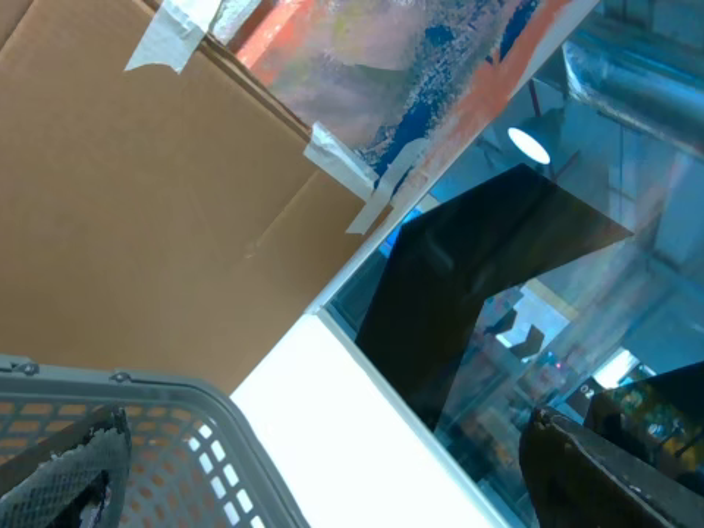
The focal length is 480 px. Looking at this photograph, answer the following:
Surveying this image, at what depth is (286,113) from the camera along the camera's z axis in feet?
1.89

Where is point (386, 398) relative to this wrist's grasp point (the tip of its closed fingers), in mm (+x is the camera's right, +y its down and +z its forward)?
(62, 189, 702)

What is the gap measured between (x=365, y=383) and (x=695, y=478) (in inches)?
17.82

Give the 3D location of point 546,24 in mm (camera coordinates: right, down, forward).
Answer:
(319, -396, 802)

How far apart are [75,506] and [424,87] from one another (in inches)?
28.18

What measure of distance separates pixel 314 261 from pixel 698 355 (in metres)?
0.56

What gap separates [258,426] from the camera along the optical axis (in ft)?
2.85

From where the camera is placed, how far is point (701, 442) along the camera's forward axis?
2.028 feet

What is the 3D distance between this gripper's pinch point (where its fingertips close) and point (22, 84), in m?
0.43

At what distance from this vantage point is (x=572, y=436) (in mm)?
81

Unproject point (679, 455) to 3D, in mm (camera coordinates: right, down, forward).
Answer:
(414, 242, 623)

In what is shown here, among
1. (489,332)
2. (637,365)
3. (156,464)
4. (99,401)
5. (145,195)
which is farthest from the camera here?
(489,332)

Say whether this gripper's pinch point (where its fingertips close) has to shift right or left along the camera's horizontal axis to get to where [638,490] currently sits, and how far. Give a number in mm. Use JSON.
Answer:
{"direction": "right", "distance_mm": 45}

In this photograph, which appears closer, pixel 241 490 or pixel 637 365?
pixel 241 490

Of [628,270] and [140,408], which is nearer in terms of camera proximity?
[140,408]

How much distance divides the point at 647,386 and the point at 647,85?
84.8cm

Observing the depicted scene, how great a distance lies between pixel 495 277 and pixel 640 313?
0.21m

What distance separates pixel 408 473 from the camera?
73.3 cm

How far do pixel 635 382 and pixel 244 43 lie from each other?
2.161ft

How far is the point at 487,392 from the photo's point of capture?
0.74 m

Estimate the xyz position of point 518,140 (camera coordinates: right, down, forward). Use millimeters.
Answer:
(289, -217, 851)

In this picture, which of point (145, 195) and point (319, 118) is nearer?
point (145, 195)

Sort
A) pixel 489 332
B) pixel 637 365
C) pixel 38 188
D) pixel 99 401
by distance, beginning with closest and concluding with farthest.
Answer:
1. pixel 38 188
2. pixel 99 401
3. pixel 637 365
4. pixel 489 332

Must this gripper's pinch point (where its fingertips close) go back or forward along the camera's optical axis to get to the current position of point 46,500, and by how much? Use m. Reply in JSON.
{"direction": "back", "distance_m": 0.027}

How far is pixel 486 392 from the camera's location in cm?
74.6

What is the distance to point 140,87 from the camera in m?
0.44

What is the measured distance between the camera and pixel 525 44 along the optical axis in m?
0.80
